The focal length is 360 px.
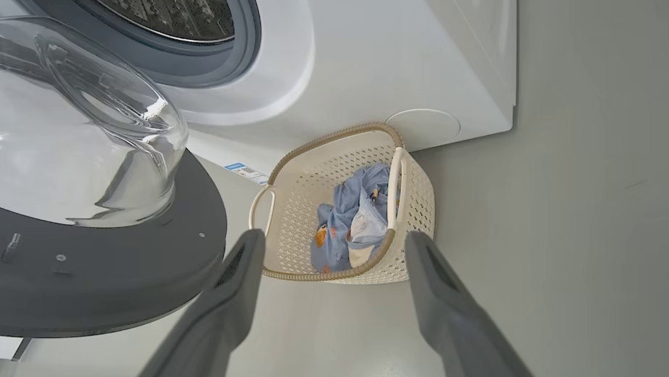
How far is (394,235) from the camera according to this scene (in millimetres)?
411

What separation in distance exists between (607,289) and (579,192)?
112mm

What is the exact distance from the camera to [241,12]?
381 mm

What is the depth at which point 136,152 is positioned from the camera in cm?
35.1

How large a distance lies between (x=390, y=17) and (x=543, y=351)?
1.239 feet

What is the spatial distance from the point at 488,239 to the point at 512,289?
7.0 cm

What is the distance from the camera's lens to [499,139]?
0.513m

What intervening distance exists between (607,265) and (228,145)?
608mm

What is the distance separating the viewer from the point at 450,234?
0.507m

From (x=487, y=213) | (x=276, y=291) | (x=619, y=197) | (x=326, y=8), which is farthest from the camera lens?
(x=276, y=291)

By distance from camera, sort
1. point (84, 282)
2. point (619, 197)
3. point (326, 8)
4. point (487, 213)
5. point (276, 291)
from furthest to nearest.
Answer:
point (276, 291) > point (487, 213) > point (619, 197) > point (326, 8) > point (84, 282)

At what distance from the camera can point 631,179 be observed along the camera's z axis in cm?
38.7

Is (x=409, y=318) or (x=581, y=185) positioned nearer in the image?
(x=581, y=185)

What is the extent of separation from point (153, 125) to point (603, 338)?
0.505m

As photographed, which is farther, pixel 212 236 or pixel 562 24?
pixel 562 24

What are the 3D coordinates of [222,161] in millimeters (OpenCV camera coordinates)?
(-246, -58, 771)

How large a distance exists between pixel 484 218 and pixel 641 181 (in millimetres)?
172

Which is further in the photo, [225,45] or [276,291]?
[276,291]

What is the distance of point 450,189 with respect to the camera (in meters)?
0.537

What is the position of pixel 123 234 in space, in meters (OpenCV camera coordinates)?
(-0.204, 0.045, 0.337)

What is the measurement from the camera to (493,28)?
460 millimetres

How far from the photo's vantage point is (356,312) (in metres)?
0.564

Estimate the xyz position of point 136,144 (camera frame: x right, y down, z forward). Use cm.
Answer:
(-20.0, -4.5, 35.2)
